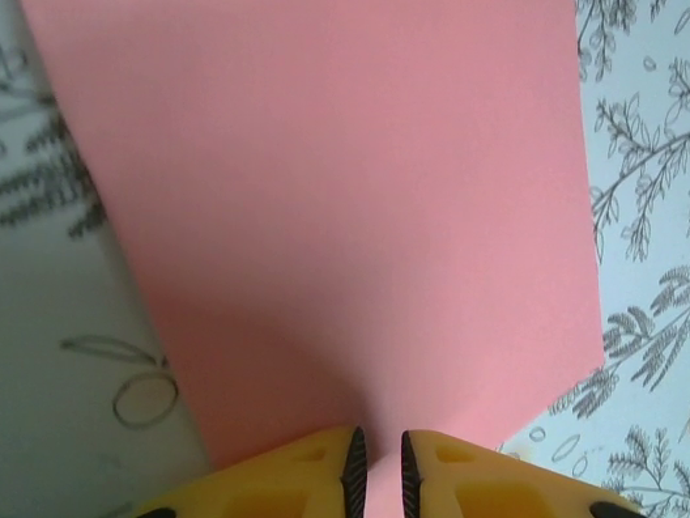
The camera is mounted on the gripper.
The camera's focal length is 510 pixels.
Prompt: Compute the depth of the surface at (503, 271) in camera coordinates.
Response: 4.2 in

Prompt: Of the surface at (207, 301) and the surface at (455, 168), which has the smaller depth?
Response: the surface at (207, 301)

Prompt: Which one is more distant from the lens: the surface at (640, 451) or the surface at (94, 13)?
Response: the surface at (640, 451)

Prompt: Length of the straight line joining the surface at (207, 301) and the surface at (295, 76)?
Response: 1.4 in

